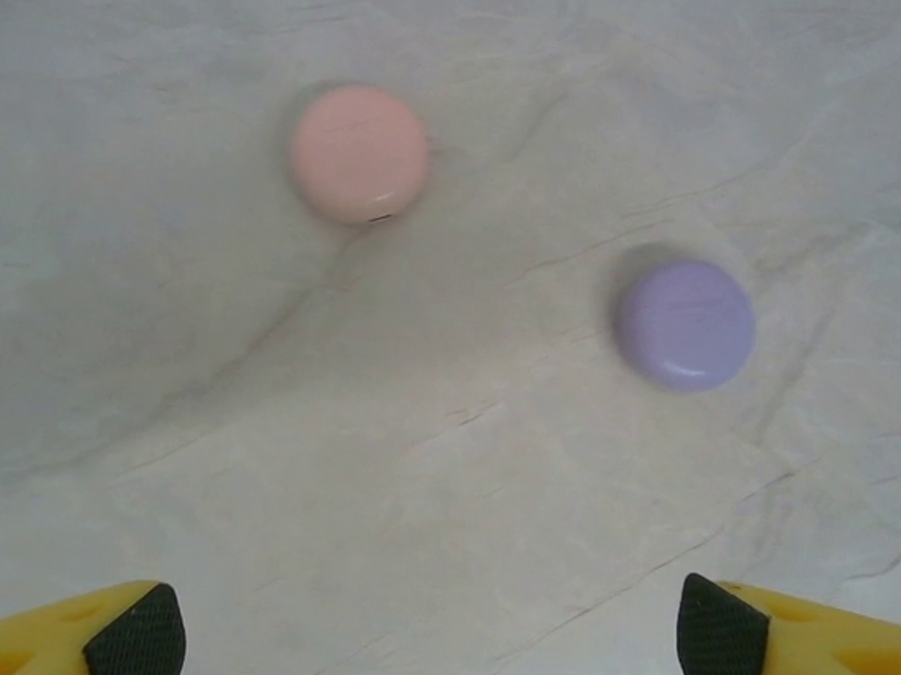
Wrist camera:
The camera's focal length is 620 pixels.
What does the pink case at (359, 154) measure across? Use a full sentence. -> The breadth of the pink case at (359, 154) is about 4.9 cm.
Any idea how wide the lilac case at (688, 324) is? Use a full sentence. -> The breadth of the lilac case at (688, 324) is about 5.0 cm.
need distance the lilac case at (688, 324) to the pink case at (359, 154)
Use a full sentence. -> From the lilac case at (688, 324) to the pink case at (359, 154) it is 13.5 cm.
What depth would a depth sensor at the camera report for the lilac case at (688, 324)? Use a full sentence. -> The estimated depth of the lilac case at (688, 324) from the camera is 23.0 cm.
